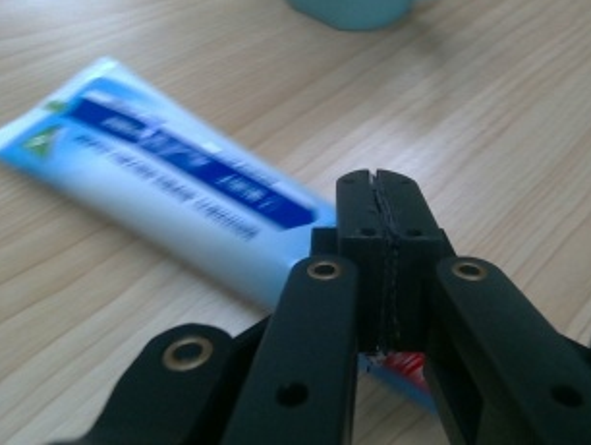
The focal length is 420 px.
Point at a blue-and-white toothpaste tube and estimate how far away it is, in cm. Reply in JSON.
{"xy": [109, 140], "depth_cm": 14.1}
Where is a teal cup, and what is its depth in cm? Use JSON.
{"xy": [358, 4], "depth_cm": 19.0}
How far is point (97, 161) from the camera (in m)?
0.136
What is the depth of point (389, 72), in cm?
19.6
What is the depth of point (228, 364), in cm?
6.1
